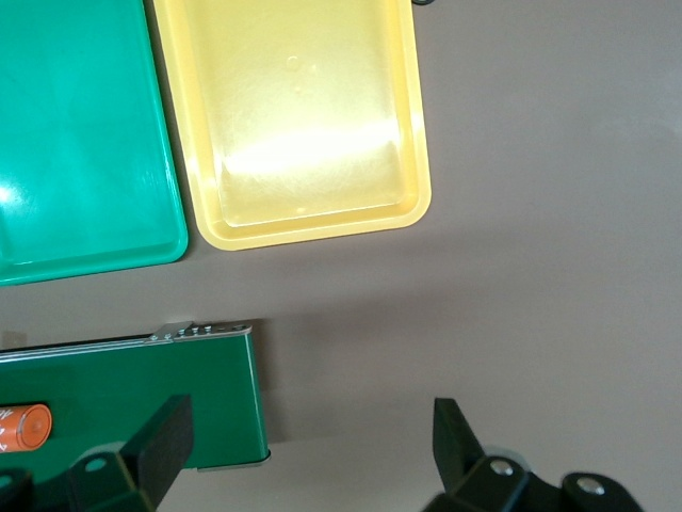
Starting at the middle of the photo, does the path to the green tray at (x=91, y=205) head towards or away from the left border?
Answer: Towards.
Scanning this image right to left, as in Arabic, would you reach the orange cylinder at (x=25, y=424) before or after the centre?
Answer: After.
